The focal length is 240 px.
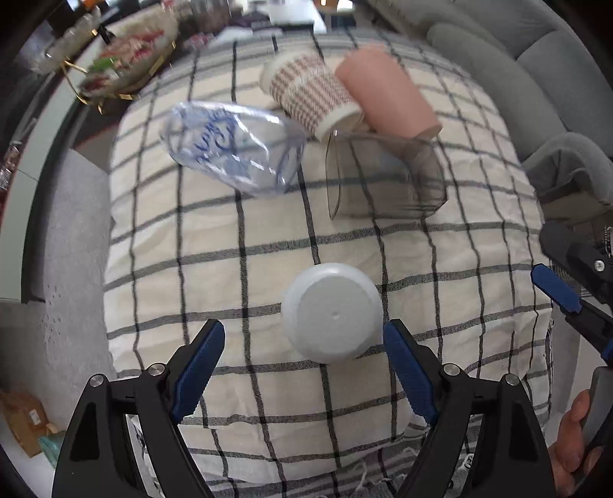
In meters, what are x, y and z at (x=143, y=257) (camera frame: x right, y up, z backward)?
(-0.156, 0.003, -0.191)

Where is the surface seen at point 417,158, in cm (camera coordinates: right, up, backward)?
(8.8, 7.9, -15.6)

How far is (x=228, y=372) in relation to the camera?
0.178 m

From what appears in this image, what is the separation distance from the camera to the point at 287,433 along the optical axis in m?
0.170

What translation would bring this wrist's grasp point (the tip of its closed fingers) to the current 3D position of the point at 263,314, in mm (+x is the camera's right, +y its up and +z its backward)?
(-33, -9, -56)

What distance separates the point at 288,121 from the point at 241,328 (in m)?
0.165

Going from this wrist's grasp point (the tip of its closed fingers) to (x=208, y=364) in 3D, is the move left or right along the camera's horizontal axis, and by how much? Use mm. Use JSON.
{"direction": "left", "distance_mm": 41}

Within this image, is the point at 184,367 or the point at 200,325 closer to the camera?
the point at 184,367

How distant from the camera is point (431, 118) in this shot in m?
0.158

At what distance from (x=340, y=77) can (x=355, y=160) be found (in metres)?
0.103

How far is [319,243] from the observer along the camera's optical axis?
0.196 meters

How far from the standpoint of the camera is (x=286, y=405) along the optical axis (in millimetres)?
175

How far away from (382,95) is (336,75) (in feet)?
0.164

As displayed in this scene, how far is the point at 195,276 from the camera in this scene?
190mm

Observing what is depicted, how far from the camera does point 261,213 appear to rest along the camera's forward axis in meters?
0.199

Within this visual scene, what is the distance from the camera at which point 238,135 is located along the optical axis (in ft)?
0.455

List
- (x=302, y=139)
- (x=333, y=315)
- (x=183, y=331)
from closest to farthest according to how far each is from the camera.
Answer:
1. (x=333, y=315)
2. (x=302, y=139)
3. (x=183, y=331)

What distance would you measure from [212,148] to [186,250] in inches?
3.75

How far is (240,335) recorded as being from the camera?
0.183 m

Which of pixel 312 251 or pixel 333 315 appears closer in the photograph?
pixel 333 315

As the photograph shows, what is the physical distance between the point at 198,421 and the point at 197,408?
0.61 inches

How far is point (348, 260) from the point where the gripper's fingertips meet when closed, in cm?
8.1

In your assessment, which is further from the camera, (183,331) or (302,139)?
(183,331)

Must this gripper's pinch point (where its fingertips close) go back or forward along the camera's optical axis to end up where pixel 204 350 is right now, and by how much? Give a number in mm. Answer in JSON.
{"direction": "back", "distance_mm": 45}

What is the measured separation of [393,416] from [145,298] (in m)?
0.258

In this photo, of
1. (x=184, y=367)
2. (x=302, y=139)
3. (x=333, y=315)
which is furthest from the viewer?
(x=302, y=139)

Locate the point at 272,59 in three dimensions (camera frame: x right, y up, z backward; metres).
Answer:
(-0.029, 0.185, -0.157)
